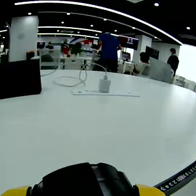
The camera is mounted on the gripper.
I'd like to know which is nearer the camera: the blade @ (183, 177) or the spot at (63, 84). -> Closer: the blade @ (183, 177)
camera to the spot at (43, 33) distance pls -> Its depth is about 567.6 centimetres.
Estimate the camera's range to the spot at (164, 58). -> 609.9 centimetres, roughly.
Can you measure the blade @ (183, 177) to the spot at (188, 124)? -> About 29.3 centimetres, straight-line.
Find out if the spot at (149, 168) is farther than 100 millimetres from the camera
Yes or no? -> Yes
